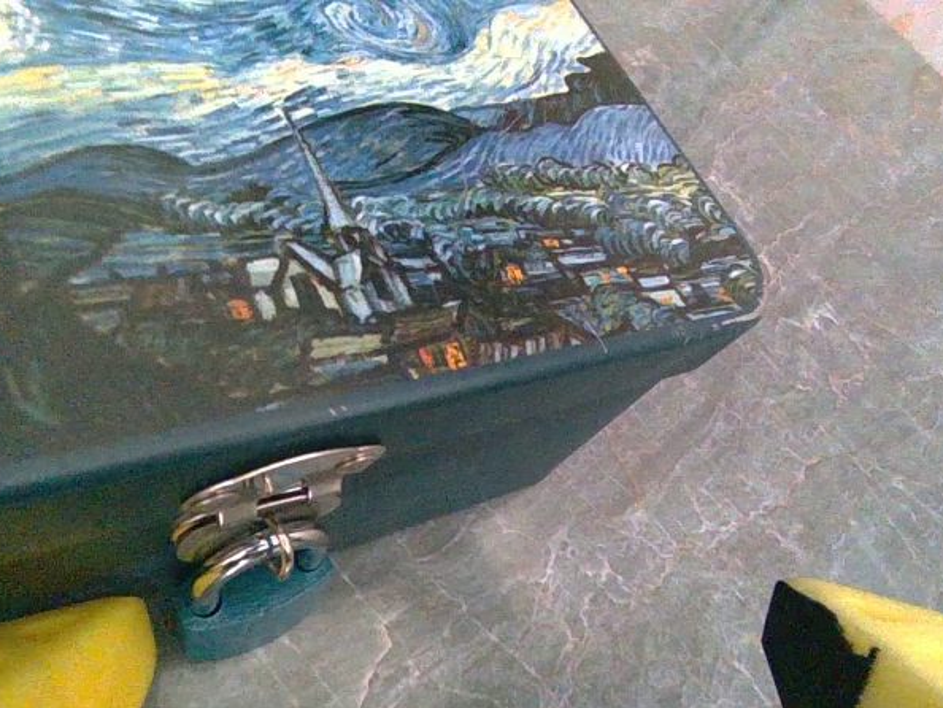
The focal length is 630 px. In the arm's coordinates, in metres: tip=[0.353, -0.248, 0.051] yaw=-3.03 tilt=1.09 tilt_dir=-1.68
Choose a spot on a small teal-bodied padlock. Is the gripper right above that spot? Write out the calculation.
Small teal-bodied padlock: at (254, 607)
Spot straight below the gripper: (384, 659)
Gap right in the image ~ -0.028 m
Gap up in the image ~ 0.002 m
Image right, in the arm's axes = (cos(yaw), sin(yaw)) = (cos(-3.03), sin(-3.03)) = (-0.994, -0.111)
Image up, in the arm's axes = (-sin(yaw), cos(yaw)) = (0.111, -0.994)
Move = gap right * image right + gap up * image up = -0.028 * (-0.994, -0.111) + 0.002 * (0.111, -0.994) = (0.028, 0.001) m
Target = tip + move = (0.353, -0.248) + (0.028, 0.001) = (0.381, -0.247) m
Length of the move = sqrt(0.028**2 + 0.001**2) = 0.028 m
Lined up (within 0.02 m)? 0.028 >= 0.02, so no
